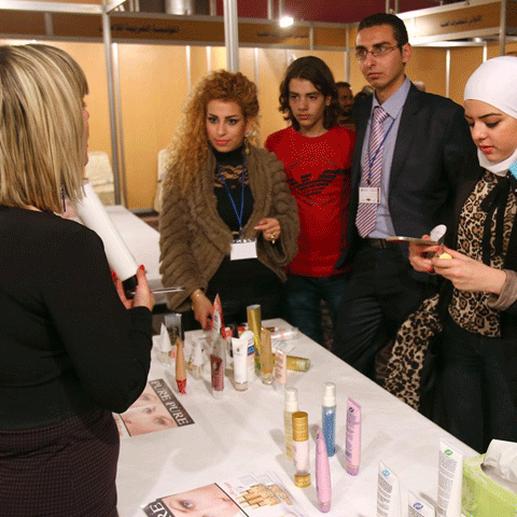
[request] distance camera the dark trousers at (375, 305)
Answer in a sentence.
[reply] The camera is separated from the dark trousers at (375, 305) by 9.1 feet.
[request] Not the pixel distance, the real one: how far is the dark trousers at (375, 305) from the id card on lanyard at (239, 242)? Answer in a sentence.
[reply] Measured point to point, the dark trousers at (375, 305) and the id card on lanyard at (239, 242) are 1.5 feet apart.
